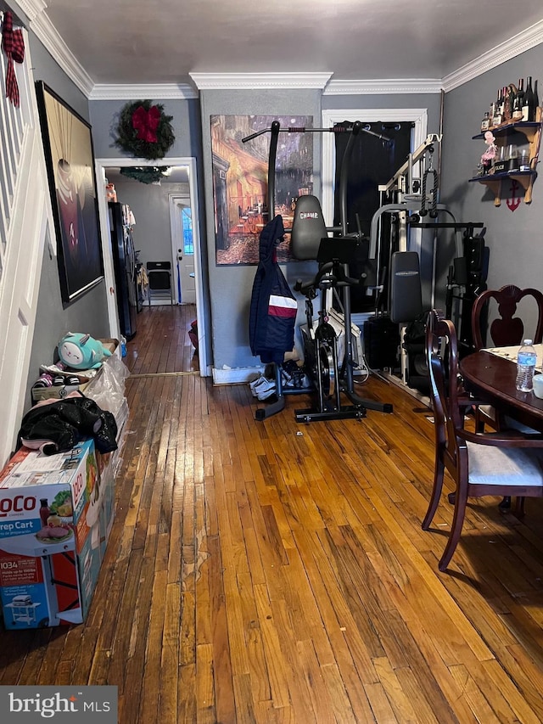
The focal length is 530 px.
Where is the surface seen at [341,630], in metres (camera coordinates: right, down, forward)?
(0.25, 0.97, 1.92)

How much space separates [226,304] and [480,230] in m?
2.24

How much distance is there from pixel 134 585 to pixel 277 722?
87cm

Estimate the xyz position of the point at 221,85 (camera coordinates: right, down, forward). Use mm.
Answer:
(-410, -2288, 4375)

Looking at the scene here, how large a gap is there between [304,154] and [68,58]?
195 cm

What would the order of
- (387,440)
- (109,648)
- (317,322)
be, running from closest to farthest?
1. (109,648)
2. (387,440)
3. (317,322)

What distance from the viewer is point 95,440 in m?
2.33

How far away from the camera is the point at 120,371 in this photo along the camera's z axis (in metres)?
3.81

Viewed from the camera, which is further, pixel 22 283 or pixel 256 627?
pixel 22 283

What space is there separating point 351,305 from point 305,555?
10.8ft

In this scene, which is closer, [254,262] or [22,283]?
[22,283]

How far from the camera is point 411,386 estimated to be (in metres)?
4.48

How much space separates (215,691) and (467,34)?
401cm

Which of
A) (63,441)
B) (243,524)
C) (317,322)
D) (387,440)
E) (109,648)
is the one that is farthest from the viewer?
(317,322)

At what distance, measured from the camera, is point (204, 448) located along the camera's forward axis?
3.54 m

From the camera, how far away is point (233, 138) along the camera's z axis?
4516 millimetres

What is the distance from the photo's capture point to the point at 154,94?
4625 millimetres

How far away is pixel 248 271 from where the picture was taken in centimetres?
477

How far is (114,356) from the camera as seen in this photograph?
376 centimetres

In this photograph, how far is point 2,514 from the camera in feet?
6.08

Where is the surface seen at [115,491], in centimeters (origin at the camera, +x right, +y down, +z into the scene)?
(-88, 73, 299)

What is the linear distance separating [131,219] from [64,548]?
8.02 metres

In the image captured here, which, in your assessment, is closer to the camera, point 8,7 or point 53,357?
point 8,7
